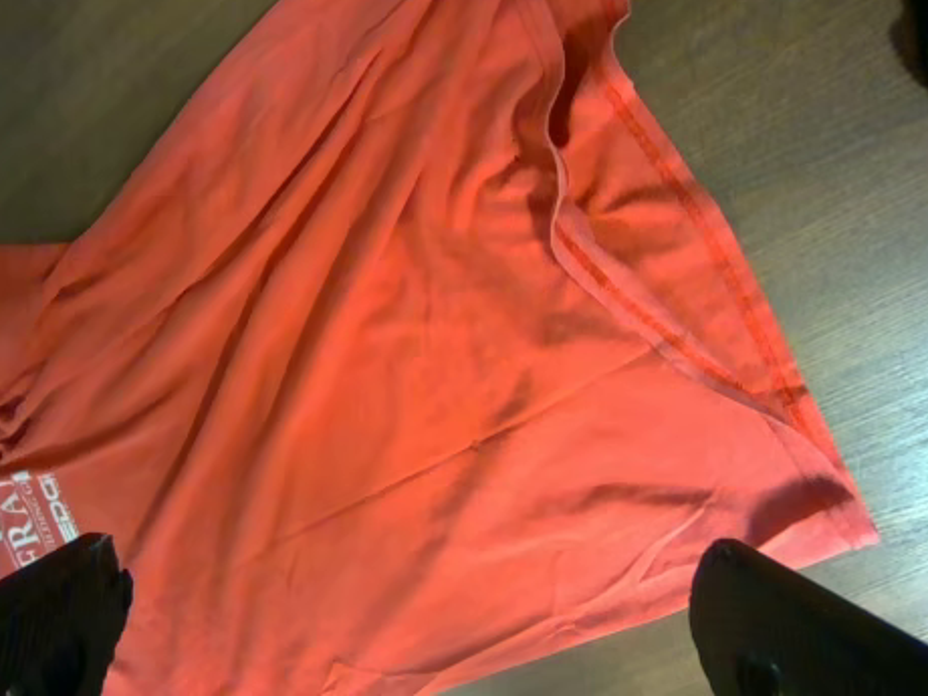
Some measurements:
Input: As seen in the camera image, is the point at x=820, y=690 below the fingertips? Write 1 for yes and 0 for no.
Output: 1
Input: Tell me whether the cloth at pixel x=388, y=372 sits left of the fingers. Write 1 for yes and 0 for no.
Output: 1
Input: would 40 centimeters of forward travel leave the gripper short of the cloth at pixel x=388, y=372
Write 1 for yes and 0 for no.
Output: 0
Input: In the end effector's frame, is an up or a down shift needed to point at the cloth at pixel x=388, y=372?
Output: down
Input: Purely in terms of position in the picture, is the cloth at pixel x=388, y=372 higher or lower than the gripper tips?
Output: higher
